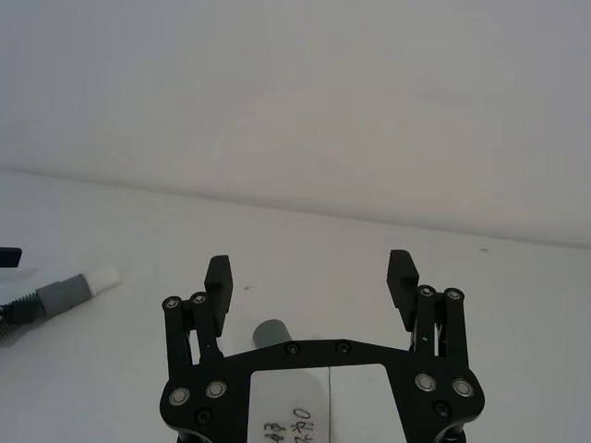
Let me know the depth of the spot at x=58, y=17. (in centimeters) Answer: 42.3 centimetres
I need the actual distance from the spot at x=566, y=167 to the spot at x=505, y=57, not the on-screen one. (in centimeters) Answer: 13.3 centimetres
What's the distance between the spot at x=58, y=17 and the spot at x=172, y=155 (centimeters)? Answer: 19.9 centimetres
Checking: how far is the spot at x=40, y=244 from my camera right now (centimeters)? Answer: 38.4 centimetres
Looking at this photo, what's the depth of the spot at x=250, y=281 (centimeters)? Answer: 34.9 centimetres
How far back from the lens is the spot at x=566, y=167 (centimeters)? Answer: 37.1 centimetres
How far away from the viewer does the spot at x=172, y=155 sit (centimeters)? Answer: 49.0 centimetres
